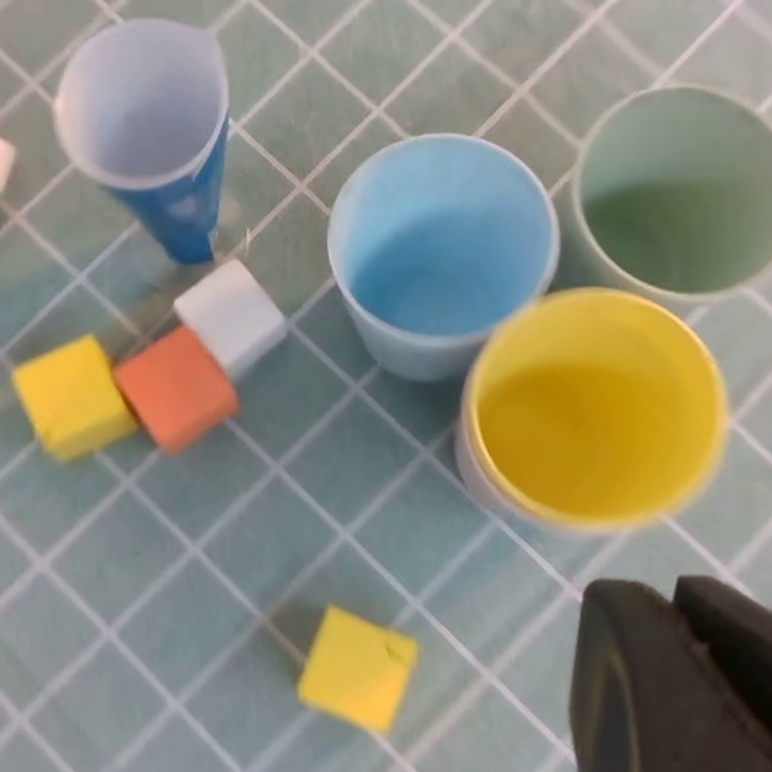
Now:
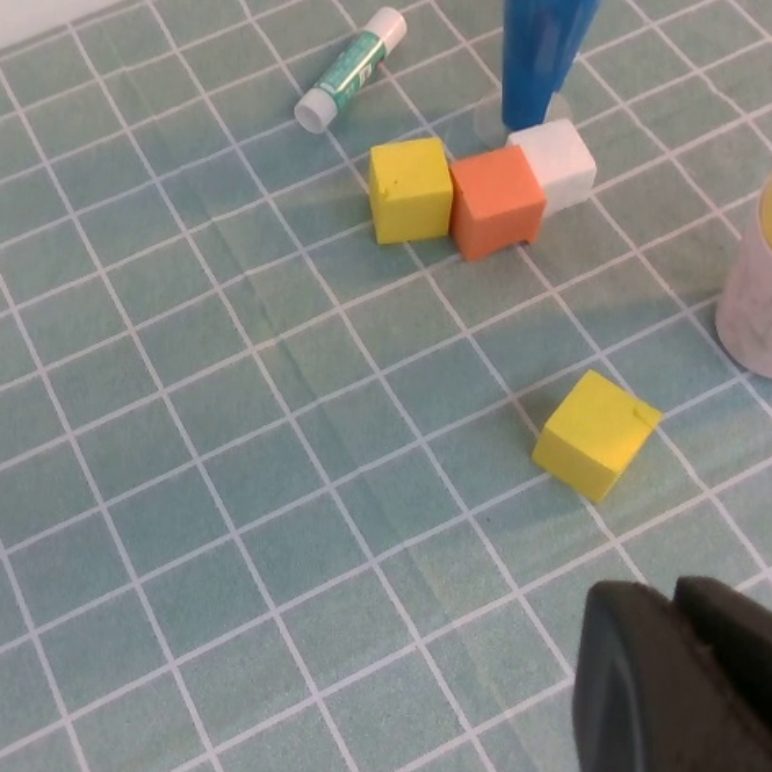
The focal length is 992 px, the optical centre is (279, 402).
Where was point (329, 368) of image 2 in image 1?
[50, 645]
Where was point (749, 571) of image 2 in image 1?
[546, 754]
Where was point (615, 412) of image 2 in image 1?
[370, 657]
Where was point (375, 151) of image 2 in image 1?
[19, 376]
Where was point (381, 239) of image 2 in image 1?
[66, 457]
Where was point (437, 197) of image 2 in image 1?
[109, 419]
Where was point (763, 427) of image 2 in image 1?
[529, 576]
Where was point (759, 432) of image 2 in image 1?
[527, 583]
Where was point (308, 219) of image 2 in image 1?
out of view
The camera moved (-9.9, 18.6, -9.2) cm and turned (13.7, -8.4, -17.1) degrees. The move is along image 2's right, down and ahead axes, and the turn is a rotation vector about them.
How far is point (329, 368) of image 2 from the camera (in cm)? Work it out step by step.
Same point in image 1: (50, 645)
Lens distortion: small
Corrected for the turn = (50, 645) rotated by (-13.7, 8.4, 17.1) degrees = (85, 839)
Shift in y = 839 − 368 = 471 px
Pixels from centre = 839 − 402 = 437 px
Depth = (focal length × move down − pixels from centre × move ahead) / shift = (992 × 18.6 − 437 × (-9.2)) / 471 = (18451.2 − (-4020.4)) / 471 = 22471.6 / 471 = 47.7 cm
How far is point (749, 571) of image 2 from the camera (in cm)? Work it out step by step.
Same point in image 1: (546, 754)
Lens distortion: small
Corrected for the turn = (546, 754) rotated by (-13.7, 8.4, 17.1) degrees = (578, 1179)
Shift in y = 1179 − 571 = 608 px
Pixels from centre = 1179 − 402 = 777 px
Depth = (focal length × move down − pixels from centre × move ahead) / shift = (992 × 18.6 − 777 × (-9.2)) / 608 = (18451.2 − (-7148.4)) / 608 = 25599.6 / 608 = 42.1 cm
